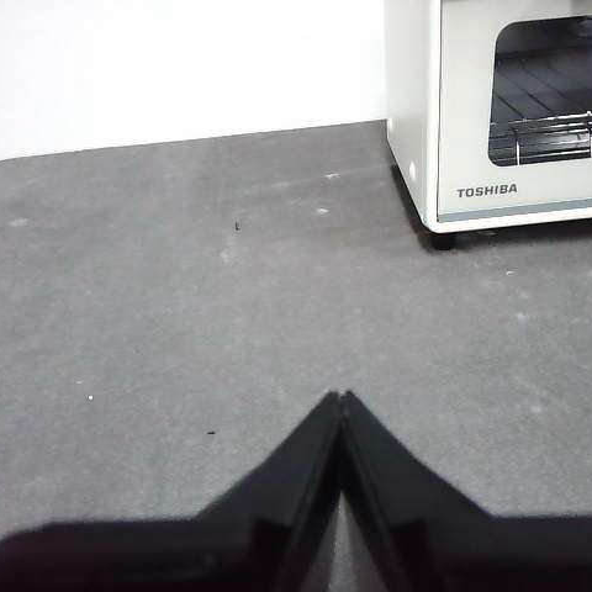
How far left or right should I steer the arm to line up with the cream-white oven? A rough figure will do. I'd say 8 cm right.
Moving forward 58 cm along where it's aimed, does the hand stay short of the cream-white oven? no
